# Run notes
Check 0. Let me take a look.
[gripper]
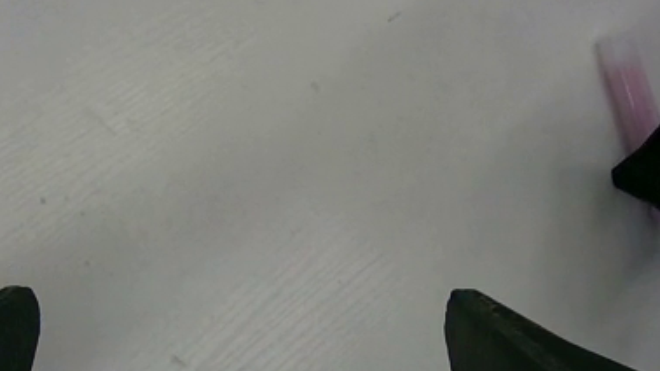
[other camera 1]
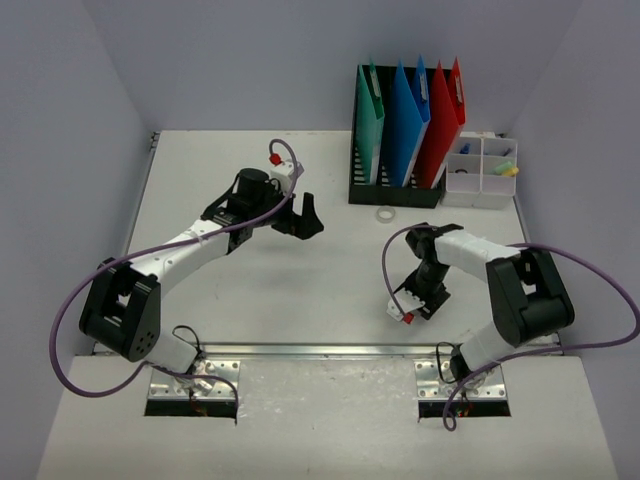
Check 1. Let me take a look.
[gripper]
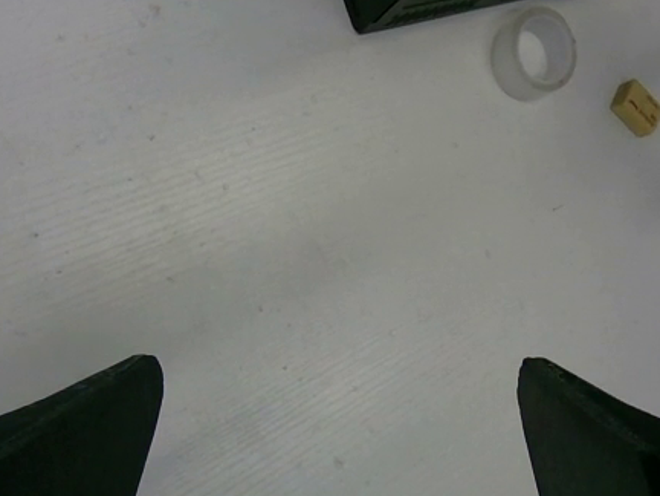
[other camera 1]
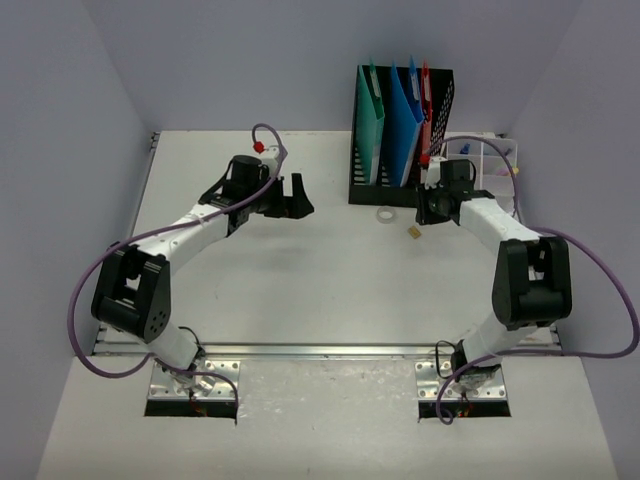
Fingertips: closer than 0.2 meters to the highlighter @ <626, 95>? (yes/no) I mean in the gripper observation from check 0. no
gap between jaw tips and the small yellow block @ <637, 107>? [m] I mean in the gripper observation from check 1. about 0.332 meters
